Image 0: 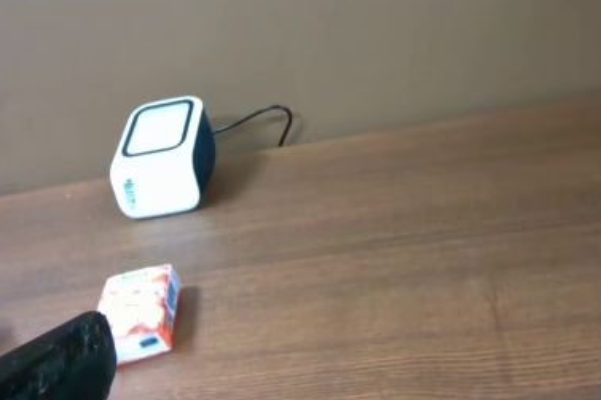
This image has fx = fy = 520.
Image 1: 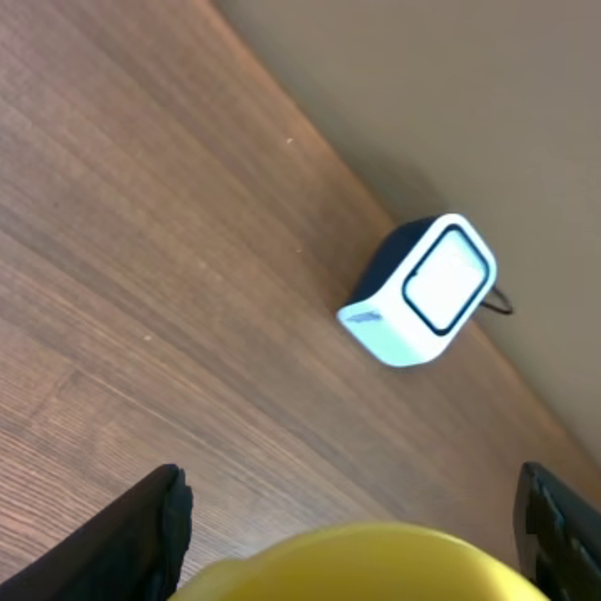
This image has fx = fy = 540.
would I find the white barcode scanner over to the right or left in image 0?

Left.

